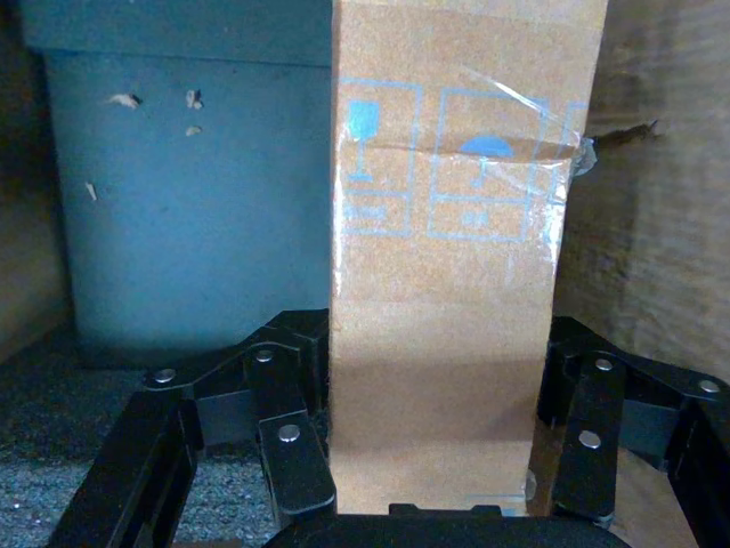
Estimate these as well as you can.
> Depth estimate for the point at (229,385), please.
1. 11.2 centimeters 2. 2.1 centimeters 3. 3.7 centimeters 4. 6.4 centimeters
1
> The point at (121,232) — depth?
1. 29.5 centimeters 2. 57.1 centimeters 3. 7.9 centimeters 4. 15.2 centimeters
1
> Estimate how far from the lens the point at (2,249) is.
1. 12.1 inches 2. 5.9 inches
1
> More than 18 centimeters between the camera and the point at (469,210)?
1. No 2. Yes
1
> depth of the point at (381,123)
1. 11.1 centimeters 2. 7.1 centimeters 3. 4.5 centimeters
1
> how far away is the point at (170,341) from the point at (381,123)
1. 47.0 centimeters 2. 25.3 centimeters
2
